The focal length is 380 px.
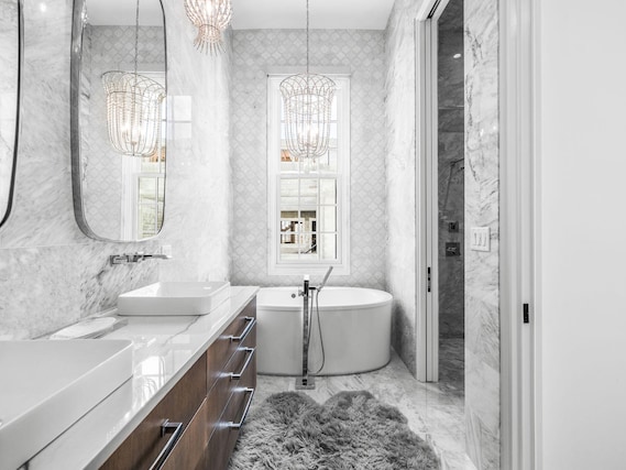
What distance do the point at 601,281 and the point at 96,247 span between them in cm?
198

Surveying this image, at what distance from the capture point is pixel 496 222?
1.54m

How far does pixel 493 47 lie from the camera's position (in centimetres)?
156

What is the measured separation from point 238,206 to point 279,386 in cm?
192

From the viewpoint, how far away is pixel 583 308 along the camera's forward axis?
139 cm

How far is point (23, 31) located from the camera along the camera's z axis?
3.78 ft

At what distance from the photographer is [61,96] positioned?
1.36 meters

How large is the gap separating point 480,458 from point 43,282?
1883 millimetres

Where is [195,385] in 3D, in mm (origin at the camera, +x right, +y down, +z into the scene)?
(-357, 457, 1154)

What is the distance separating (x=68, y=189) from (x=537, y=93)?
1.72 metres

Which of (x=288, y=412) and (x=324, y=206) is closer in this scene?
(x=288, y=412)

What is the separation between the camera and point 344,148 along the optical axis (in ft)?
13.1

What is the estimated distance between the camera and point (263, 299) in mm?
3449

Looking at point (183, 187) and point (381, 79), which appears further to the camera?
point (381, 79)

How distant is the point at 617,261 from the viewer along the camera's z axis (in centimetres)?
141

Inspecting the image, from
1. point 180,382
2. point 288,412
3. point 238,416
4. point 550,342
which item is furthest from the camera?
point 288,412

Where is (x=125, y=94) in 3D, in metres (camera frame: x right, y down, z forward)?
(-0.85, -0.64, 1.73)

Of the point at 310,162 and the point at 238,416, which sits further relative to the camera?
the point at 310,162

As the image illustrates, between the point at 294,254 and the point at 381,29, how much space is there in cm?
252

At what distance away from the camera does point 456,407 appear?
2.41 metres

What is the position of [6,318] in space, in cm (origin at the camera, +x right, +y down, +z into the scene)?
(-88, 24, 110)

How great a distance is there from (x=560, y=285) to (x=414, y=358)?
171 cm

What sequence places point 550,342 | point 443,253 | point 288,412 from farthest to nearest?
1. point 443,253
2. point 288,412
3. point 550,342
